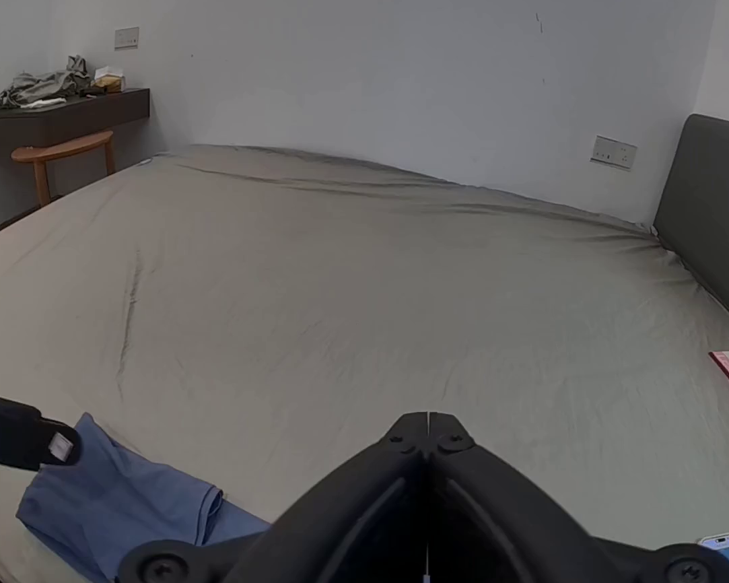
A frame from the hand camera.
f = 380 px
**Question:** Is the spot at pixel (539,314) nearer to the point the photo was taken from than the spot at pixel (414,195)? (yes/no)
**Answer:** yes

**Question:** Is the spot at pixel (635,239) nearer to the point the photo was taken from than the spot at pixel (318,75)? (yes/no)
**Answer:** yes

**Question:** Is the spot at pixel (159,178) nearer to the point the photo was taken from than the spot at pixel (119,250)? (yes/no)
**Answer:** no

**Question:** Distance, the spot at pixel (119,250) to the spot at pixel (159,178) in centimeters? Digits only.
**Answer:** 49.5

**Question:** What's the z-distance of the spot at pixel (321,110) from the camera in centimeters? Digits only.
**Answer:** 135.0

